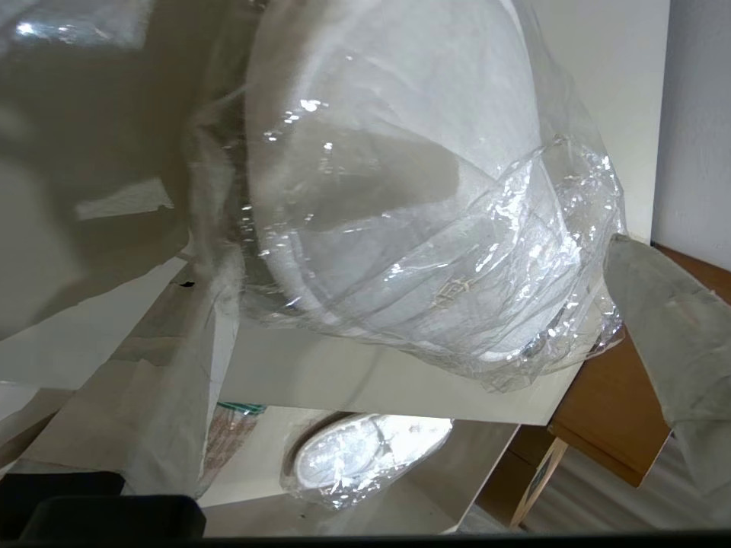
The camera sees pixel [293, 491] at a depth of 26.6in.
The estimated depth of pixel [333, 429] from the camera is 25.3in.
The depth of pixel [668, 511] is 80.1in.
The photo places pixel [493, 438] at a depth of 36.0in.
